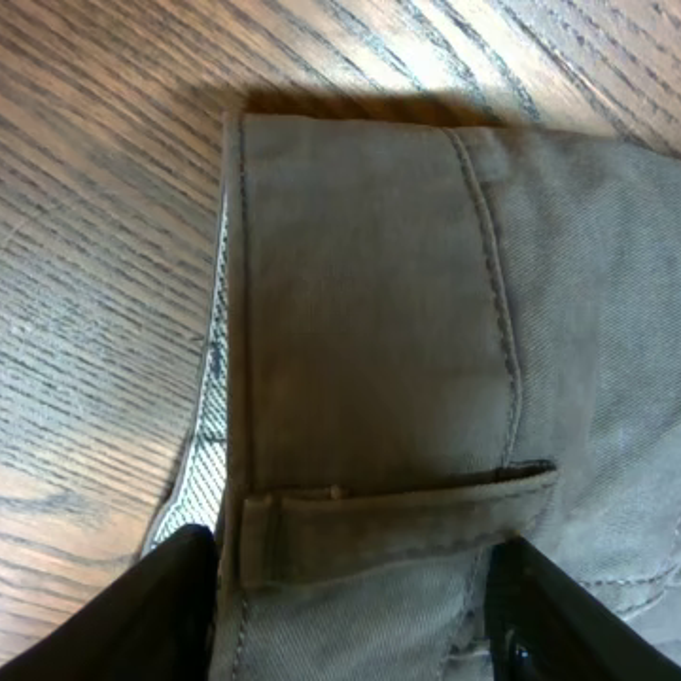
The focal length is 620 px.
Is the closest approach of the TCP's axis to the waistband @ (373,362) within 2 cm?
no
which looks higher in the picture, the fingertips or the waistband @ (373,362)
the waistband @ (373,362)
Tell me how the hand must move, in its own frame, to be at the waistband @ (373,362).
0.3 cm right / 3.2 cm up / 0.6 cm forward
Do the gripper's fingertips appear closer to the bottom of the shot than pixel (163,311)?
yes
